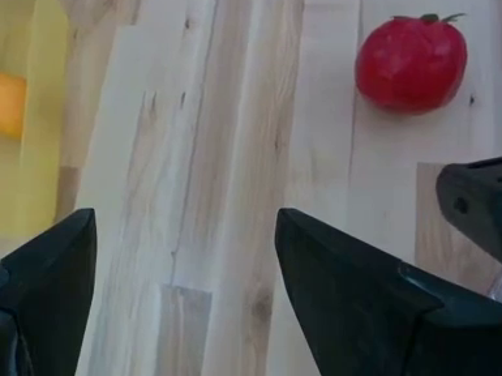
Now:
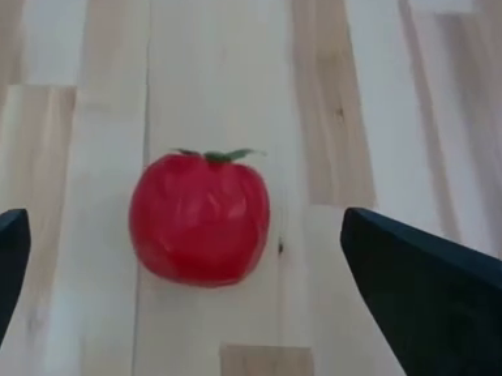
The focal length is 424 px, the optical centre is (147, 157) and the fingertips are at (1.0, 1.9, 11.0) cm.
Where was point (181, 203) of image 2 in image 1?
[399, 50]
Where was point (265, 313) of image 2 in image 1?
[454, 141]
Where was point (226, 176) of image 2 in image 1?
[435, 30]
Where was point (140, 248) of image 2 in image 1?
[365, 82]
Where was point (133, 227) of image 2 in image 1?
[359, 69]
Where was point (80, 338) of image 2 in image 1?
[311, 154]
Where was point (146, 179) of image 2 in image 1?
[372, 36]
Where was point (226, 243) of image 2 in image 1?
[432, 72]
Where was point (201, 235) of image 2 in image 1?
[414, 67]
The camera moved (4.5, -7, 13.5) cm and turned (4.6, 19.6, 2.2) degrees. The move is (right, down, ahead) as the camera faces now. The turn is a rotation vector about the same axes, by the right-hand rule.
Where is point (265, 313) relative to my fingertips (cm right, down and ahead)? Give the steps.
Match in image 1: (454, 141)
Lens distortion: small
Without the rotation = (454, 141) rotated by (-4.6, -19.6, -2.2) degrees = (271, 168)
Shift in y = 168 − 313 = -145 px
Pixels from centre = 168 − 157 = 11 px
Depth = (focal length × move down − pixels from centre × move ahead) / shift = (424 × (-7) − 11 × 13.5) / (-145) = (-2968 − 148.5) / (-145) = -3116.5 / (-145) = 21.5 cm
Right of the camera = (x − centre x) × depth / focal length = (265 − 147) × 21.5 / 424 = 6.0 cm
Down from the camera = (y − centre y) × depth / focal length = (313 − 157) × 21.5 / 424 = 7.9 cm
From the fingertips = (right, down, depth) − fingertips = (6.0, 7.9, 21.5) − (1.0, 1.9, 11.0) = (5.0, 6.0, 10.5) cm
Would the fingertips close on that exact spot? no
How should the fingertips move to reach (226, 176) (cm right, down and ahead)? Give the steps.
Match in image 1: (435, 30)
Lens distortion: small
Without the rotation = (435, 30) rotated by (-4.6, -19.6, -2.2) degrees = (251, 75)
Shift in y = 75 − 176 = -101 px
Pixels from centre = 75 − 157 = -82 px
Depth = (focal length × move down − pixels from centre × move ahead) / shift = (424 × (-7) − (-82) × 13.5) / (-101) = (-2968 − (-1107)) / (-101) = -1861 / (-101) = 18.4 cm
Right of the camera = (x − centre x) × depth / focal length = (226 − 147) × 18.4 / 424 = 3.4 cm
Down from the camera = (y − centre y) × depth / focal length = (176 − 157) × 18.4 / 424 = 0.8 cm
From the fingertips = (right, down, depth) − fingertips = (3.4, 0.8, 18.4) − (1.0, 1.9, 11.0) = (2.4, -1.1, 7.4) cm
Would the fingertips close on that exact spot? no
